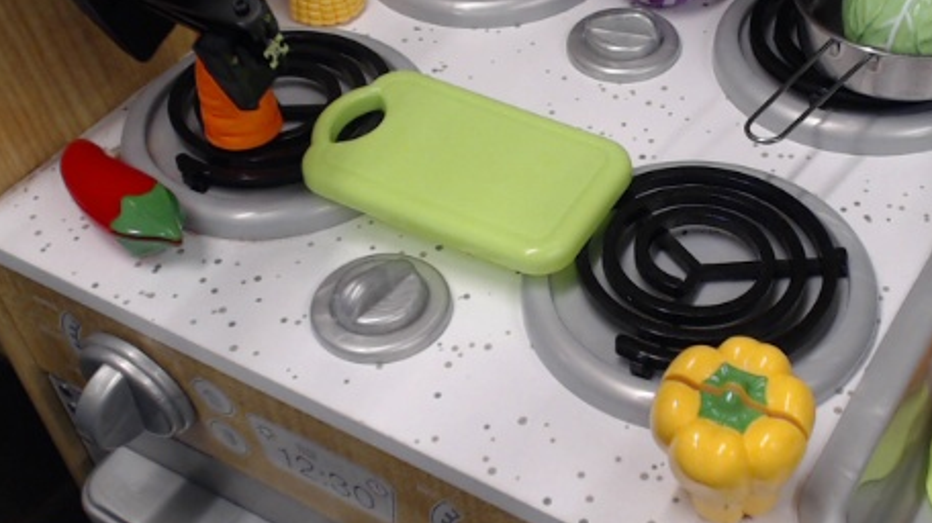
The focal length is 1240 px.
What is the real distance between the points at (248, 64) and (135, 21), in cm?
6.9
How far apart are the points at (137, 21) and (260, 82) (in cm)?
5.8
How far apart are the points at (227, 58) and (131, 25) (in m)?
0.073
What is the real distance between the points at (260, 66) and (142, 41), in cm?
5.9
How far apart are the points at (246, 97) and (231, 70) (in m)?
0.021
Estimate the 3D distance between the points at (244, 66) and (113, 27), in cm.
6.8
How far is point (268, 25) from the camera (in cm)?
45.4
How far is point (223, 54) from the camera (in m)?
0.438
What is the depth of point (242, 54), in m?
0.447
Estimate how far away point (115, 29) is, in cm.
48.1
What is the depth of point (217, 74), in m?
0.457
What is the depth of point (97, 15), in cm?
47.3
